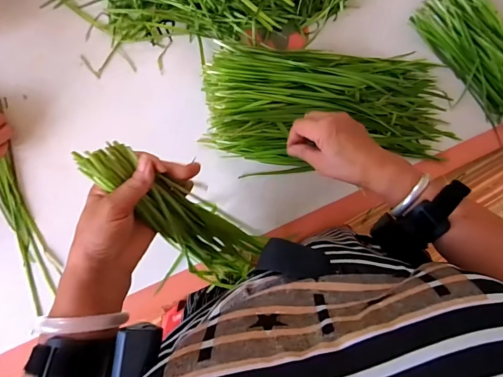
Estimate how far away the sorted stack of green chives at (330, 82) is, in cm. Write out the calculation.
Opposite edges: (207, 127), (458, 138)
True size ≈ 36.1 cm
Size in pixels = sqrt((458 - 207)^2 + (138 - 127)^2) = 251 px
Focal length ≈ 360 px
Depth = focal length * true size / size in pixels = 360 * 36.1 / 251 = 51.8 cm
